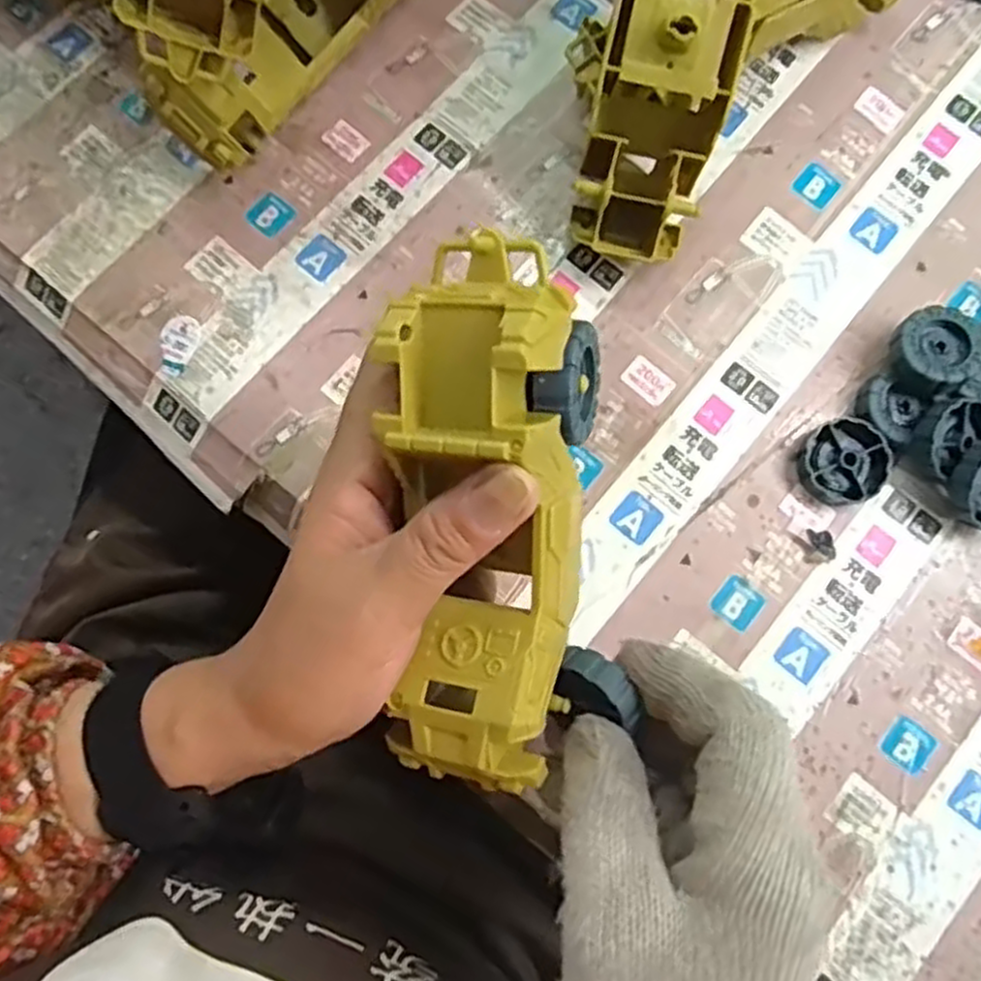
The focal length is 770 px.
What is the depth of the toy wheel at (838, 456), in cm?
35.9
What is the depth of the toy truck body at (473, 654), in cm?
24.0
